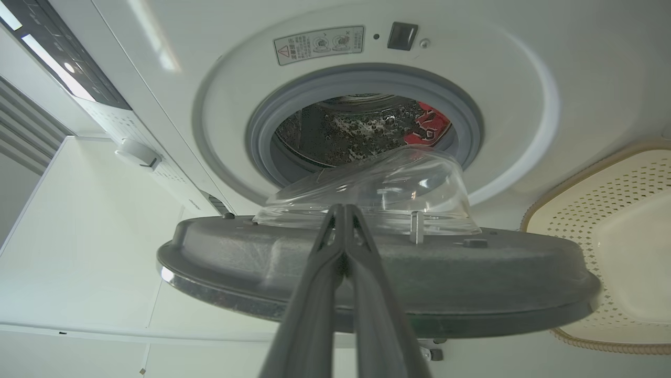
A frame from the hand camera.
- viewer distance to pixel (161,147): 0.331 m
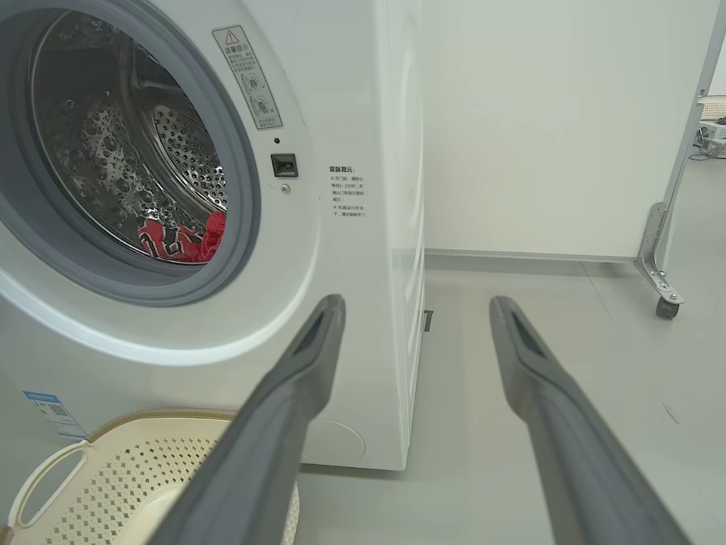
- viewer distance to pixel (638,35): 0.718 m
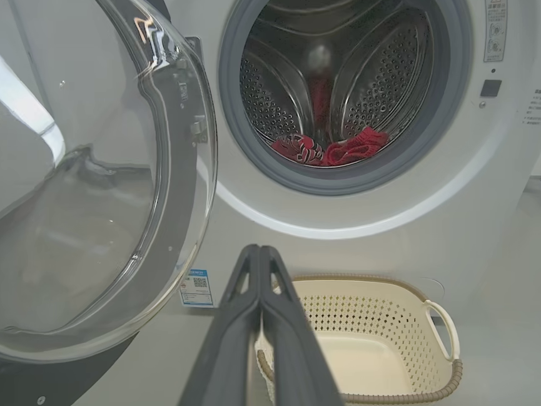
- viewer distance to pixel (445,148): 0.441 m
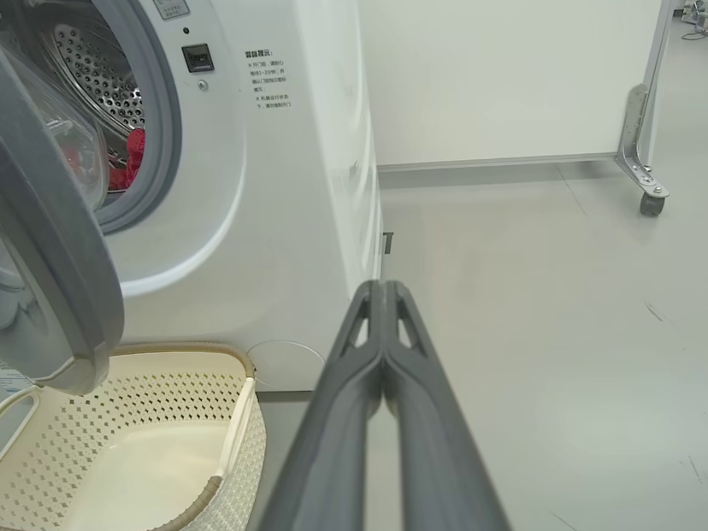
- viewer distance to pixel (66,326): 0.245 m
